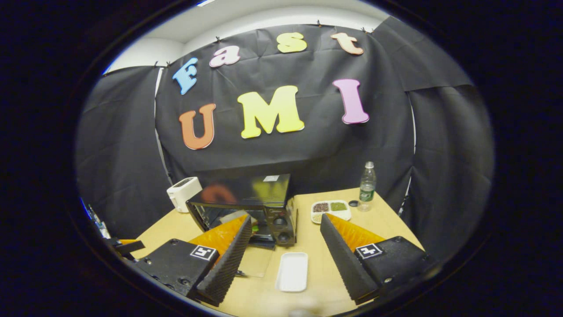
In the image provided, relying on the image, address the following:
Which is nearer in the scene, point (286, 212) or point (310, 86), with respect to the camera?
point (286, 212)

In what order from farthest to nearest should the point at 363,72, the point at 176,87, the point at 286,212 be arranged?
the point at 176,87, the point at 363,72, the point at 286,212

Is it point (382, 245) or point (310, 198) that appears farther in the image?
point (310, 198)

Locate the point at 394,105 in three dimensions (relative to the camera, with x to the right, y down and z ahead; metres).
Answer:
(0.670, -0.386, 0.579)

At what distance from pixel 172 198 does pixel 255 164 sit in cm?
54.3

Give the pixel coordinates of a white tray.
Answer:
(292,271)

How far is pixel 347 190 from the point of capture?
641 millimetres

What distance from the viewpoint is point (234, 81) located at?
0.69 meters

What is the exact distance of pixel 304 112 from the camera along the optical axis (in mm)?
695

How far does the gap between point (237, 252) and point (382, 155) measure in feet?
2.82

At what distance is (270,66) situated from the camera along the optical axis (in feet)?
2.12

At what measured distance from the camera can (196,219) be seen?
0.39 meters

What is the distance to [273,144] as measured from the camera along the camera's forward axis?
0.75 meters

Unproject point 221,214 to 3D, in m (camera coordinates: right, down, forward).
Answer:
(-0.253, 0.247, 0.506)

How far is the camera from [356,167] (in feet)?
2.34

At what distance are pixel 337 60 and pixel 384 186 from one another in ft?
3.01

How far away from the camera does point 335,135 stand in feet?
2.26

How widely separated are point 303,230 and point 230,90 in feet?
2.91
